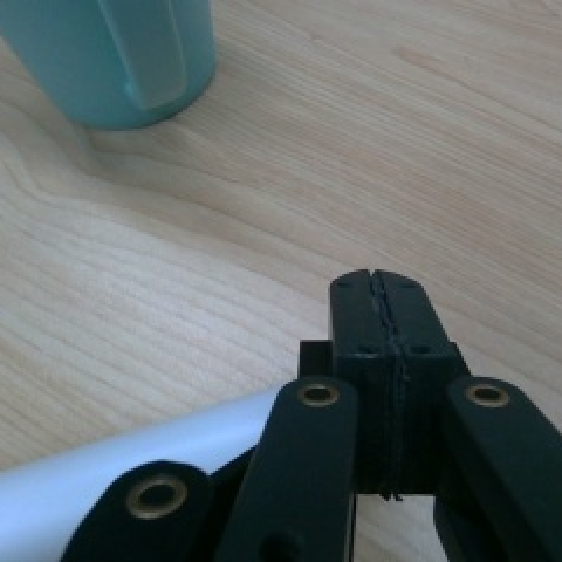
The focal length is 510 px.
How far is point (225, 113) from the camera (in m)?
0.198
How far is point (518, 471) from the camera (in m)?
0.056
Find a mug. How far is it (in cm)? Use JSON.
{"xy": [101, 83], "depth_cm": 17.2}
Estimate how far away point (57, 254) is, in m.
0.170
